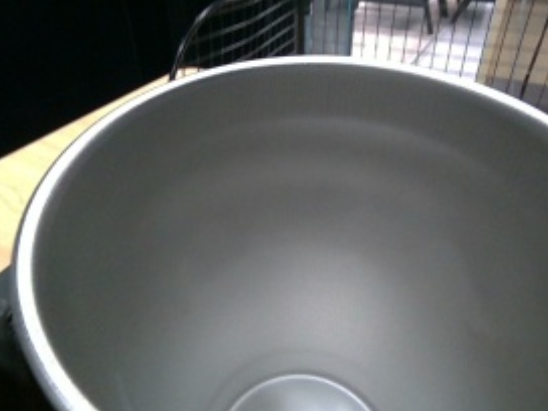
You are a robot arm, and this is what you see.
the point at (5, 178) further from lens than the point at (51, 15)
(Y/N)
N
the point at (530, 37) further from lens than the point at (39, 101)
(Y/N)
Y
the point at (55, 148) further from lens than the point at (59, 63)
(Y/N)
N
